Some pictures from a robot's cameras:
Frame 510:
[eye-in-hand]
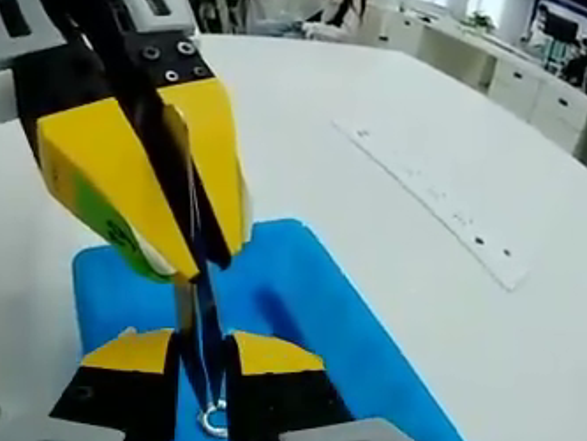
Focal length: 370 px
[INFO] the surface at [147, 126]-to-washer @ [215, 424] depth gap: 0.063m
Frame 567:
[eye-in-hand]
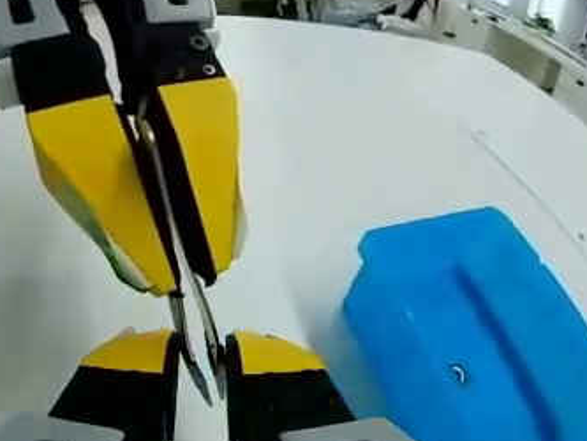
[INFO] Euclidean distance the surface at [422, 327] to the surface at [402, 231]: 0.064m
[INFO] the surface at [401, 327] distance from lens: 0.159m
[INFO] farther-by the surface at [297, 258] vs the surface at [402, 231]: 0.040m
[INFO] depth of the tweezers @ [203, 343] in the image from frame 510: 0.092m
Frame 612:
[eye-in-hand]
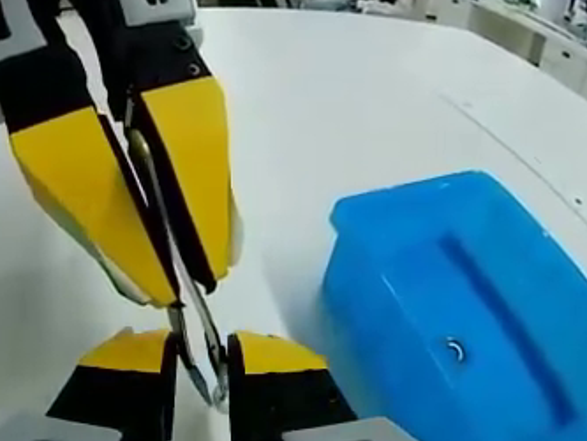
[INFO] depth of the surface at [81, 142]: 0.067m
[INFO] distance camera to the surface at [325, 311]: 0.189m
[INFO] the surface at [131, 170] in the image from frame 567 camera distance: 0.073m
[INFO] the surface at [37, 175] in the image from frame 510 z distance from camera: 0.251m
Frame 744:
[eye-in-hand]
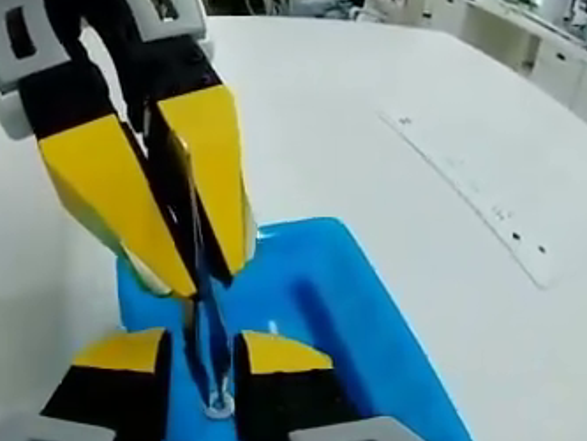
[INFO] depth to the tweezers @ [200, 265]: 0.084m
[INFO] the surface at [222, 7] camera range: 2.009m
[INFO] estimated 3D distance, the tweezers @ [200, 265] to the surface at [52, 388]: 0.143m
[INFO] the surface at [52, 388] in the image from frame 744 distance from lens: 0.150m
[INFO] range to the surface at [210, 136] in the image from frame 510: 0.090m
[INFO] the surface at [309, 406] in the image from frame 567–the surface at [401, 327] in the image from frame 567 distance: 0.094m
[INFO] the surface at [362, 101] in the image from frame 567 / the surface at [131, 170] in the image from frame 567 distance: 0.419m
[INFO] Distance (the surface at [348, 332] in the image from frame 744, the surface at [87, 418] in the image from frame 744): 0.157m
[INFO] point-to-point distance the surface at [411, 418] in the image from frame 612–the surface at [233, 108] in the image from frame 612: 0.295m
